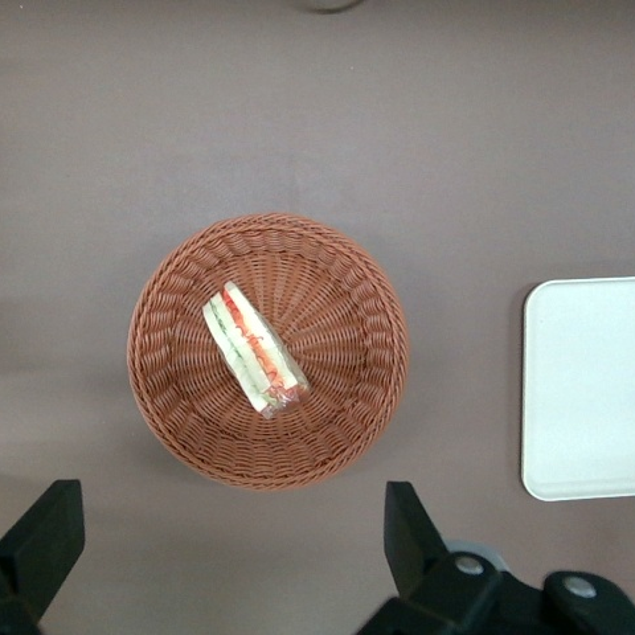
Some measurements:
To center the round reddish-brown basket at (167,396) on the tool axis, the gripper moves 4.1 inches left and 3.7 inches down.
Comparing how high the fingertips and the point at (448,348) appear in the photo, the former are lower.
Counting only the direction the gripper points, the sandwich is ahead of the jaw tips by 13.1 inches.
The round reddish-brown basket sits 22.3 inches from the camera.
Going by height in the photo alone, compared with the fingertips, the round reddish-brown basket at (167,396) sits higher.
